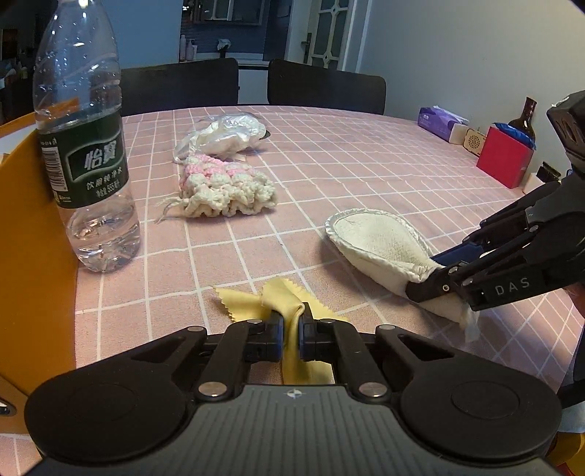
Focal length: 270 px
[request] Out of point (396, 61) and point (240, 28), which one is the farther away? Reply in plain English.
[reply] My answer is point (240, 28).
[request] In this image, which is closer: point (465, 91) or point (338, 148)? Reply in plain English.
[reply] Point (338, 148) is closer.
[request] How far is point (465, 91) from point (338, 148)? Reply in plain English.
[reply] Close to 0.643 meters.
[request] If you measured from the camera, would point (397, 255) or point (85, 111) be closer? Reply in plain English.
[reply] Point (85, 111) is the nearer one.
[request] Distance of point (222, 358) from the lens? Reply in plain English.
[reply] About 0.074 meters.
